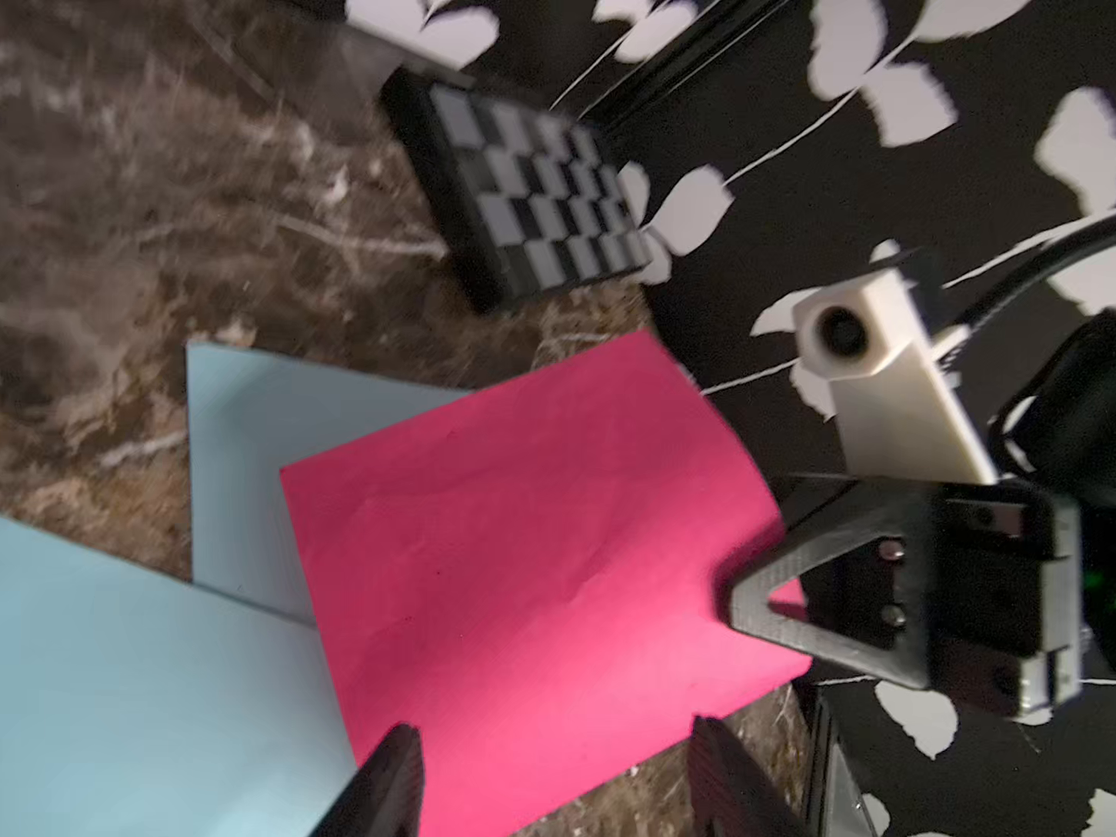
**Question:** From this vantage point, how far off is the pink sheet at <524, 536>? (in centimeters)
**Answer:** 15.6

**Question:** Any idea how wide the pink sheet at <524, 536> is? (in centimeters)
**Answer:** 13.9

